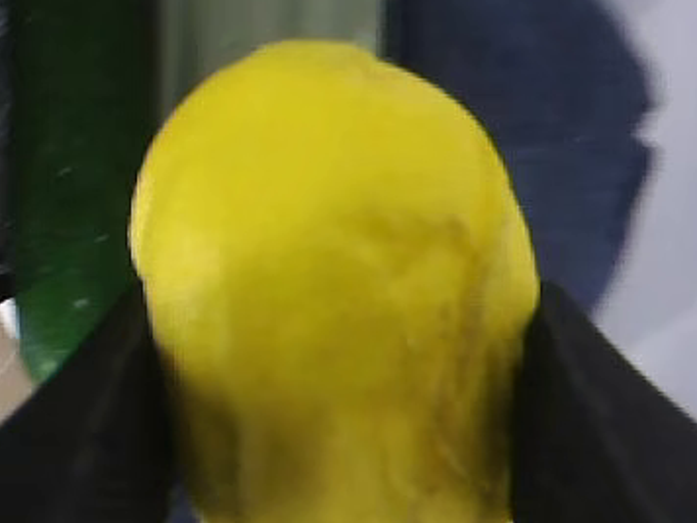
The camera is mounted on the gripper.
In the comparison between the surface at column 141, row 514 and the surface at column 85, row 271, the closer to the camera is the surface at column 141, row 514.
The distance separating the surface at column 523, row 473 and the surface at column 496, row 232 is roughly three centimetres.
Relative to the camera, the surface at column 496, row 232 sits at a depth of eleven centimetres.
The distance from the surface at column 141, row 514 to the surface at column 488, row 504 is four centimetres.
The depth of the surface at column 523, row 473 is eleven centimetres.
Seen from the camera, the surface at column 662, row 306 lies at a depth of twenty-nine centimetres.
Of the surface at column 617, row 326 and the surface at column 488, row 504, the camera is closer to the surface at column 488, row 504.
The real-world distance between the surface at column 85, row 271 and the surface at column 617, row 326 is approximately sixteen centimetres.
